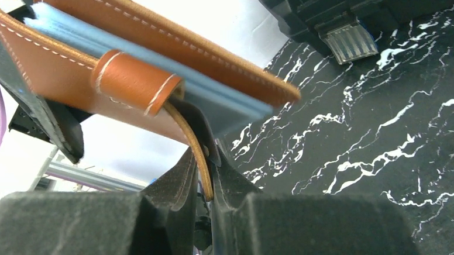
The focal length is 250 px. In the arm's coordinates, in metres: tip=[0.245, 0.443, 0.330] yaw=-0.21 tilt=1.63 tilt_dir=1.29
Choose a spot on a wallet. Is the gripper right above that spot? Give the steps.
Wallet: pixel (112, 85)
Where the gripper would land: (416, 253)
Offset right in the image ~ 0.035 m, ignoring height (the point only appears left of the landing spot because of the viewpoint)
Offset up in the image ~ -0.027 m, ignoring height (the point only appears above the landing spot because of the viewpoint)
Image right, in the arm's axes = (cos(yaw), sin(yaw)) = (cos(-0.21), sin(-0.21)) = (0.978, -0.208)
Image up, in the arm's axes = (-sin(yaw), cos(yaw)) = (0.208, 0.978)
Move = offset right * image right + offset up * image up = 0.035 * (0.978, -0.208) + (-0.027) * (0.208, 0.978) = (0.029, -0.034) m
Goal = tip + move = (0.245, 0.443) + (0.029, -0.034) = (0.274, 0.409) m
Distance to move = sqrt(0.029**2 + (-0.034)**2) = 0.045 m
Lined up (within 0.02 m)? 0.045 >= 0.02, so no
